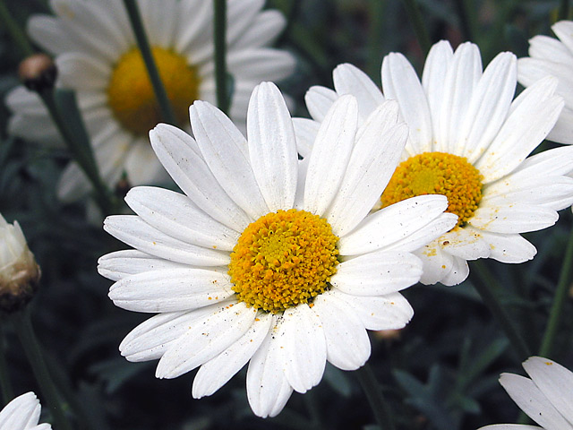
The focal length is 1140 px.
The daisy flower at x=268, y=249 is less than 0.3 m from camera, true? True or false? true
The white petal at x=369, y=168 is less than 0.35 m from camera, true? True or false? true
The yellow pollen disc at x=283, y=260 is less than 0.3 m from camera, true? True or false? true
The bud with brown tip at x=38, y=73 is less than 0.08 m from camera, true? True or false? false
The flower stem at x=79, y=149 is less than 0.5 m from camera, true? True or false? true
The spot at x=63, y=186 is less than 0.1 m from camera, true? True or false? false
